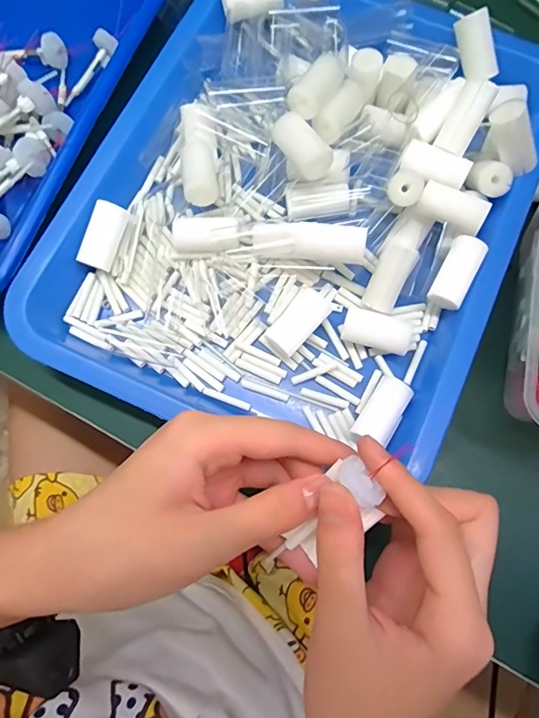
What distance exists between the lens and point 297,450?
0.190m

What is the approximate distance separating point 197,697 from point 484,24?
1.669ft

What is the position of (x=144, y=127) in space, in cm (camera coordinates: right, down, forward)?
(-8.2, -15.2, 30.5)

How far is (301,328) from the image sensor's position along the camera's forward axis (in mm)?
274

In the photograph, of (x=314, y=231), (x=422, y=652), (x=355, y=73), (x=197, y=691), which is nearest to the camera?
(x=422, y=652)

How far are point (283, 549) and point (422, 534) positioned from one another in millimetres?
60

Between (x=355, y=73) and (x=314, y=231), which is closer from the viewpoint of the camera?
(x=314, y=231)

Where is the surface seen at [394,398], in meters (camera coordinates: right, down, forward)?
(0.072, 0.023, 0.255)

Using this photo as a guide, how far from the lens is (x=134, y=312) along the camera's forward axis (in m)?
0.296

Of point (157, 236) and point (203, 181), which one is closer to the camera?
point (203, 181)

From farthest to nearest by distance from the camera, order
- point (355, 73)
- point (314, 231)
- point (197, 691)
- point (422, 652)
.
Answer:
point (197, 691), point (355, 73), point (314, 231), point (422, 652)

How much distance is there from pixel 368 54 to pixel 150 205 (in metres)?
0.172

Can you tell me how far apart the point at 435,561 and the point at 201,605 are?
299 millimetres

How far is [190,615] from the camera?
0.388 m

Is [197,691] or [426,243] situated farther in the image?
[197,691]

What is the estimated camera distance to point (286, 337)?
0.273 m

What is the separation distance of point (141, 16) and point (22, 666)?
0.421 m

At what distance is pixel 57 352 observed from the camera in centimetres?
26.8

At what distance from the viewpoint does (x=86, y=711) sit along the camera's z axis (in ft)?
0.961

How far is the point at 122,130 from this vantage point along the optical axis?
0.301m

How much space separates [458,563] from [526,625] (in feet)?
0.455

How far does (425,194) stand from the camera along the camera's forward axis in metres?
0.277

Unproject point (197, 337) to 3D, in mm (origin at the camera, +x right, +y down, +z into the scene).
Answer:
(-45, -13, 287)
